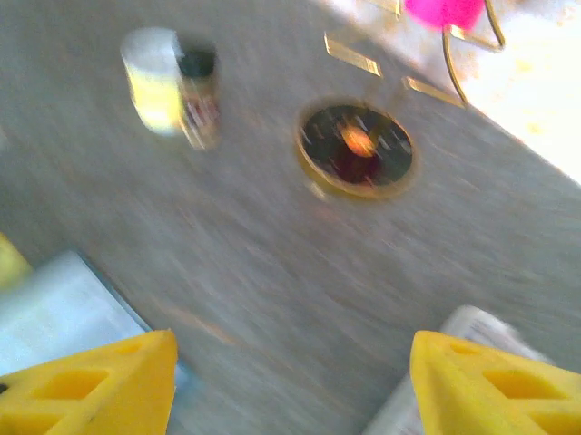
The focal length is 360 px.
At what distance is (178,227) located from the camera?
13.59 inches

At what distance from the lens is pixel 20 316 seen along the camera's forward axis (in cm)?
26.5

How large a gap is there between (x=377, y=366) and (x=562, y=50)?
47.3cm

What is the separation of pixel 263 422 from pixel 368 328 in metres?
0.123

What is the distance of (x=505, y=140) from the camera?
53.6 cm

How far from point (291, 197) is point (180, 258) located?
136 millimetres

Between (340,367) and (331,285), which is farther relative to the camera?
(331,285)

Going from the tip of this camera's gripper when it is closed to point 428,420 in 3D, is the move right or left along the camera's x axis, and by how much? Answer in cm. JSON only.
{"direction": "right", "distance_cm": 3.1}

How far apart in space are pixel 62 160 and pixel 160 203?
0.109 meters

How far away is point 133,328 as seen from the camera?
279mm

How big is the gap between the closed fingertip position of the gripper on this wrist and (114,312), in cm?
24.1

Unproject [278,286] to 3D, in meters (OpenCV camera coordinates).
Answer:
(-0.015, 0.068, 0.335)

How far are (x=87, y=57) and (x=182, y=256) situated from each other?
29.8 centimetres

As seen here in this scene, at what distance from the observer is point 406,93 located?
541 millimetres

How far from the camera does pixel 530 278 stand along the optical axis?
0.407m

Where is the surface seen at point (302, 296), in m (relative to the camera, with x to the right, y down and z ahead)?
(0.008, 0.078, 0.336)

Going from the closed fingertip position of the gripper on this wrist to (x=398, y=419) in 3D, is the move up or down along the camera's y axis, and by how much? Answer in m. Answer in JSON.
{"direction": "down", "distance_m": 0.112}

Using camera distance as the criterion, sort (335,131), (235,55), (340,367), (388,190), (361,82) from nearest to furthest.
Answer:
(340,367) → (388,190) → (335,131) → (235,55) → (361,82)

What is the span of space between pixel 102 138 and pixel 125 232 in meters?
0.121

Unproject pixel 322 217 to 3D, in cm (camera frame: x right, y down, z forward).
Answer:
(3.1, 0.3, 38.8)

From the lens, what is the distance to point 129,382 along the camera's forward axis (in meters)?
0.068

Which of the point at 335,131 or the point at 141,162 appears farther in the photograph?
the point at 335,131

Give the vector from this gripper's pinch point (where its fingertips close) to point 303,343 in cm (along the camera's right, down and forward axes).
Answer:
(0.8, 7.9, 22.0)

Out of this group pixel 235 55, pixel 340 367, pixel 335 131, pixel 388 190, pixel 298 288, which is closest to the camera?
pixel 340 367

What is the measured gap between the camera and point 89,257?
0.311 metres

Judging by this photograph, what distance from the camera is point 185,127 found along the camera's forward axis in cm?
40.2

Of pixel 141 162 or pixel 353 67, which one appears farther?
pixel 353 67
